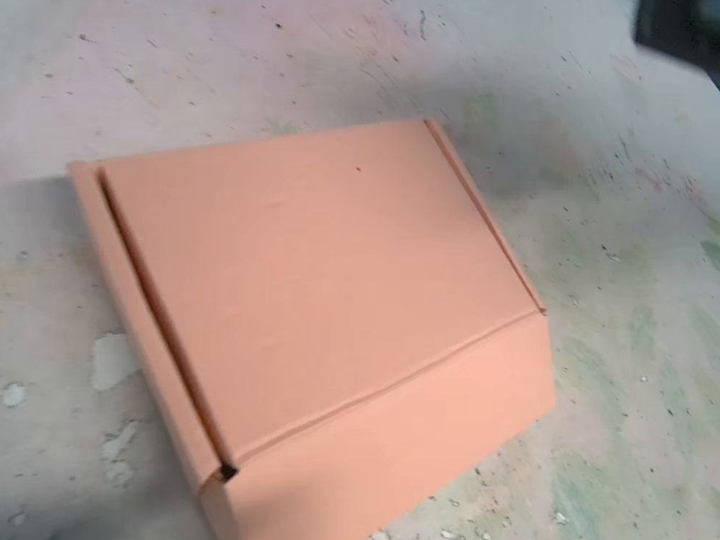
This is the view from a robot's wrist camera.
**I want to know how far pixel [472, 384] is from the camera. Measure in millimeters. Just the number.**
181

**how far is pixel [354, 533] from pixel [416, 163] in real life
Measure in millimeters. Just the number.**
143

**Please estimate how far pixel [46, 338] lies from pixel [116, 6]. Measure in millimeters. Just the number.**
162

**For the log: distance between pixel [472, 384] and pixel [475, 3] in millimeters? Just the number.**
323

